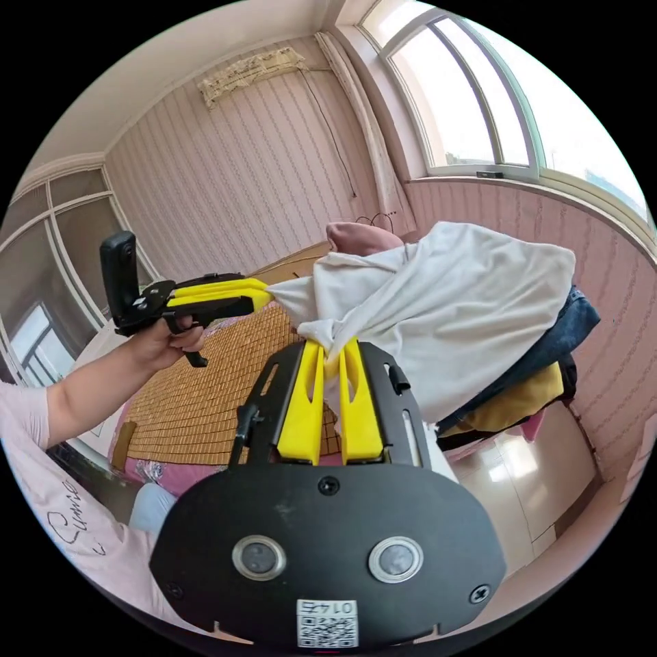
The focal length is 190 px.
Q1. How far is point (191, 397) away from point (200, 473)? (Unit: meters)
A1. approximately 0.383 meters

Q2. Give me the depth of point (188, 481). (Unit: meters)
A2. approximately 0.420 meters

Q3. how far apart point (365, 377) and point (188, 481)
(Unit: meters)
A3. approximately 0.763 meters

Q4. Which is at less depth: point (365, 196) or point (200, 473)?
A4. point (200, 473)

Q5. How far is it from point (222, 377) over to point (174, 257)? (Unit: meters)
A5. approximately 1.840 meters

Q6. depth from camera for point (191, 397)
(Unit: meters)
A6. approximately 0.710 meters

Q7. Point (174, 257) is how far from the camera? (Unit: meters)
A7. approximately 1.594 meters

